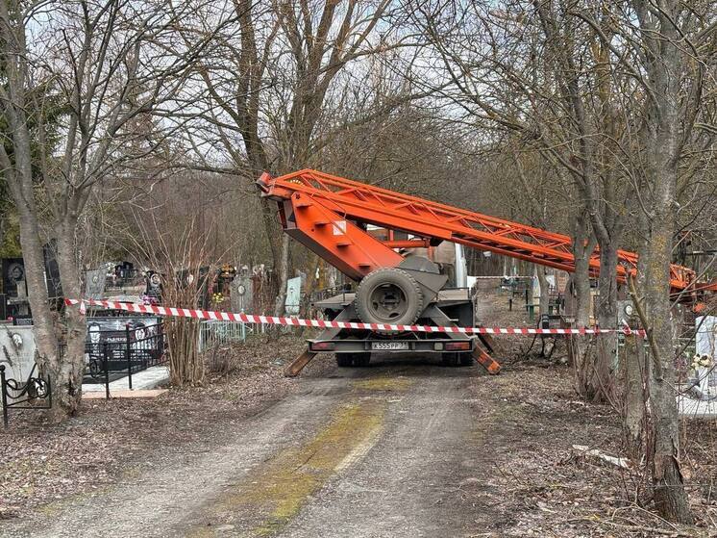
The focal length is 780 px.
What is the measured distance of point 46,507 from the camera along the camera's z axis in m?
6.10

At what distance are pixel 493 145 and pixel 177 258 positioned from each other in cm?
524

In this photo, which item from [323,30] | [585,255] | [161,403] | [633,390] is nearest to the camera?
[633,390]

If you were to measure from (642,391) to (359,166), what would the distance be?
15607mm

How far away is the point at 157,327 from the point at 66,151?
650 centimetres

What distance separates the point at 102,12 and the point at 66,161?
5.90 ft

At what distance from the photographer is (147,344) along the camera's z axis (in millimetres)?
14859

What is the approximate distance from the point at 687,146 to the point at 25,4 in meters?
7.69

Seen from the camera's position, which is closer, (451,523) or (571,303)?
(451,523)

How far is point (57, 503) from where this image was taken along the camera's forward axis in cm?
621

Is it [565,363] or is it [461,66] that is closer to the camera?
[461,66]

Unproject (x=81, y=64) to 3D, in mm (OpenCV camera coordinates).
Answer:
(-3190, -2344, 8969)

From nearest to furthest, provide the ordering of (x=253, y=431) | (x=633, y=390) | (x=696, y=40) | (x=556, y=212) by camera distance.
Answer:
(x=696, y=40)
(x=633, y=390)
(x=253, y=431)
(x=556, y=212)

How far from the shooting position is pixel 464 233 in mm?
13258

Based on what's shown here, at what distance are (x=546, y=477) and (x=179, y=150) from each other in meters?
6.60

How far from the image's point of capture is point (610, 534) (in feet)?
16.3

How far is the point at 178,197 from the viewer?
1085 inches

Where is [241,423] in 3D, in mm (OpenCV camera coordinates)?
(-1419, 1880, 9469)

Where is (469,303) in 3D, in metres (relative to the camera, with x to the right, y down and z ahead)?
(1.89, 0.59, 13.26)

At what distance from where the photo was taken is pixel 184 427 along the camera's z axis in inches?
363

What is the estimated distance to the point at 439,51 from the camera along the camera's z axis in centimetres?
896

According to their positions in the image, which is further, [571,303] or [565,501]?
[571,303]

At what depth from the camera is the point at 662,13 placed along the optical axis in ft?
15.6
